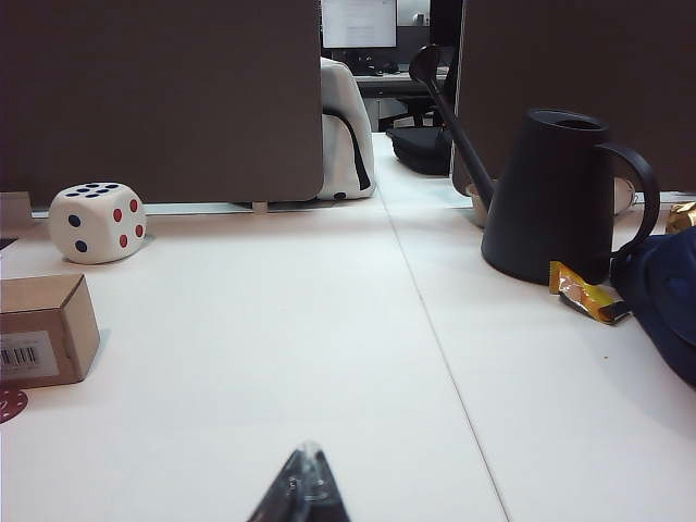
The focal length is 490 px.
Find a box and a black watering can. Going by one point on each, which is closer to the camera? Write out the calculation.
Box: pixel (49, 334), depth ≈ 37.3 cm
Black watering can: pixel (537, 225), depth ≈ 53.6 cm
Depths: 37.3 < 53.6
Closer to the camera: box
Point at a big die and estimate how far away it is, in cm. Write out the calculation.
Position in the image: (95, 218)
Edge pixels: (97, 183), (97, 262)
Size in the image = 262 − 183 = 79 px
True size ≈ 10.0 cm
Distance from the camera = focal length × true size / size in the image = 490 × 10.0 / 79 = 62.0 cm
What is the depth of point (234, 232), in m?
0.702
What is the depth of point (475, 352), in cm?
42.7
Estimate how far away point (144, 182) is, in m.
0.734
